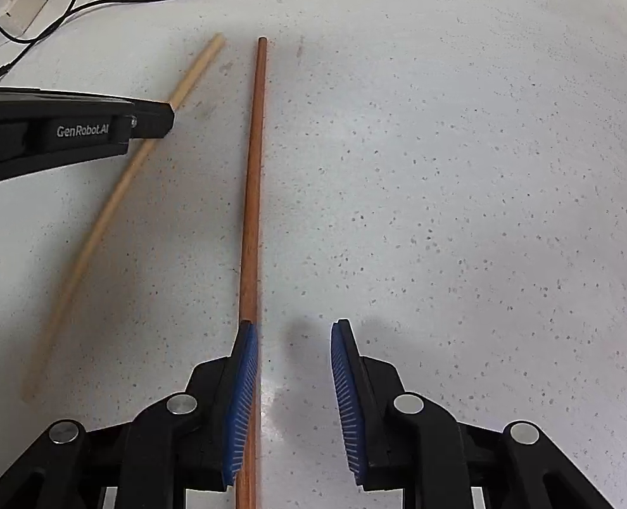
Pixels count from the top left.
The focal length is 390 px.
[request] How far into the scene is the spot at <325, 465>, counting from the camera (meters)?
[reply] about 0.132 meters
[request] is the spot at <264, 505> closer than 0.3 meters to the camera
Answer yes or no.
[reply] yes
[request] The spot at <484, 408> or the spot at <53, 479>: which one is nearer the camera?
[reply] the spot at <53, 479>
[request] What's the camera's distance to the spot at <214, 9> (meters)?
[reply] about 0.213 meters
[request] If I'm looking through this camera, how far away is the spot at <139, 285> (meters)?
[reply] about 0.168 meters
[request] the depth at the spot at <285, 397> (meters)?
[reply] about 0.142 meters
